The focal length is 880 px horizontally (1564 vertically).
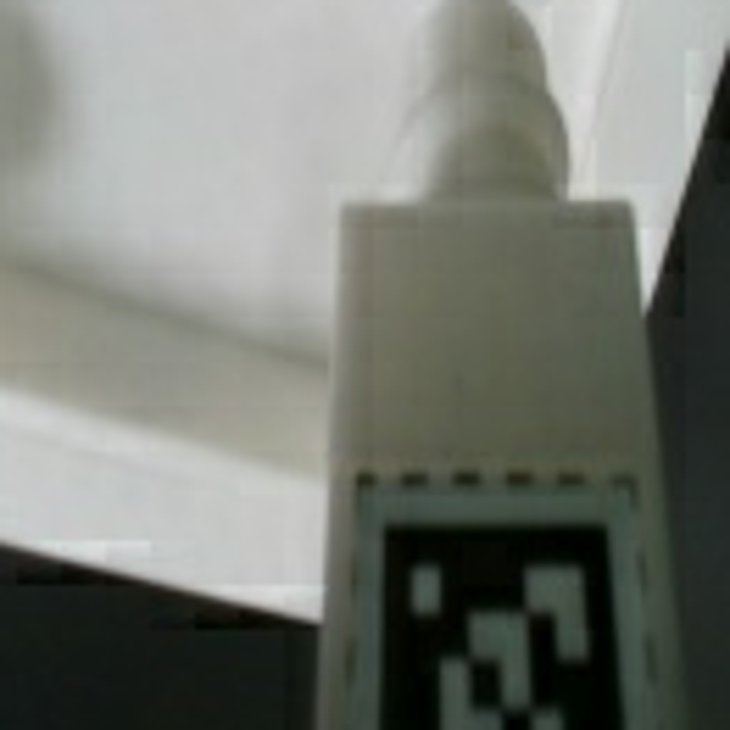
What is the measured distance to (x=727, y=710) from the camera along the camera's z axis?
265mm

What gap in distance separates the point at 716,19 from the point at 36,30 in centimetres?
13.6

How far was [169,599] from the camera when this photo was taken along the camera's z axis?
0.821 ft

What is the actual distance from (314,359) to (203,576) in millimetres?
40

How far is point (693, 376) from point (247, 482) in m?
0.113

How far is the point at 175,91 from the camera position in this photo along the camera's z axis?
194 millimetres

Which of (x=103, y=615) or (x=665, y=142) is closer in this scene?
(x=665, y=142)

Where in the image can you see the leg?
[493,398]

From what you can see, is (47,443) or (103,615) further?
(103,615)

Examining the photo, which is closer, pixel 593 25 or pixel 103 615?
pixel 593 25

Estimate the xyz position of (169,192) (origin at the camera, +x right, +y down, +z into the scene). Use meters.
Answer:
(-0.044, -0.022, 0.203)

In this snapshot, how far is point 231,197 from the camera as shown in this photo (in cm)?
20.3

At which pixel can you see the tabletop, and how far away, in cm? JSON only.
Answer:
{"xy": [242, 8], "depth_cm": 18.7}

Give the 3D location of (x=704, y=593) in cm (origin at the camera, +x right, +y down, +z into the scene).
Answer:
(9.8, 3.7, 24.7)

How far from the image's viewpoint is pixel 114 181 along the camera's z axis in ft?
0.663

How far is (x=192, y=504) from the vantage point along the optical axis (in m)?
0.202

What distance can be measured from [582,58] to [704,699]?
14.8 cm

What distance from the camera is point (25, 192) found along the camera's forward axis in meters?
0.203

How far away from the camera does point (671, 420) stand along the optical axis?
0.225 metres
